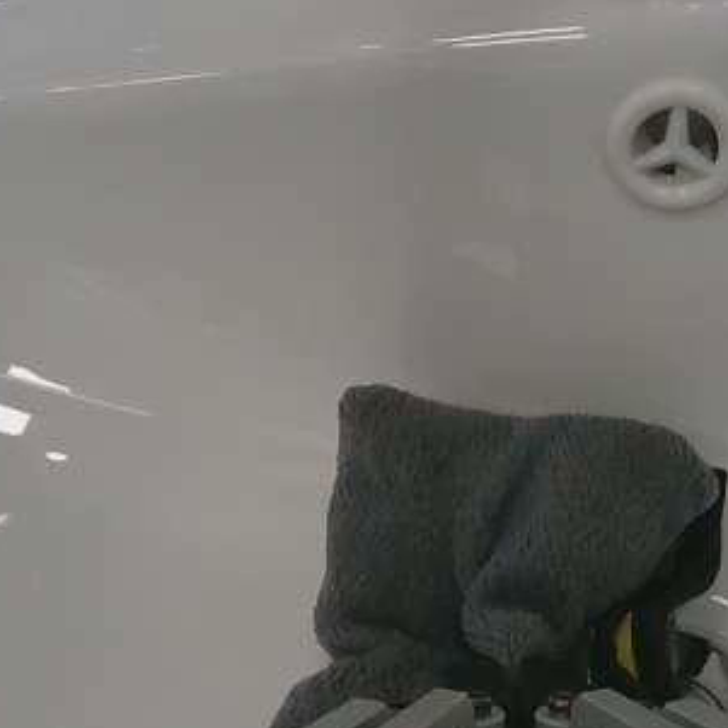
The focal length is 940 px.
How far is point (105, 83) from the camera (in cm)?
22.3
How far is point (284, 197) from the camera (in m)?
0.23
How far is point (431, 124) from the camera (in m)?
0.21
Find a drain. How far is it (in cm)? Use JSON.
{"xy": [678, 139], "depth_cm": 19.2}
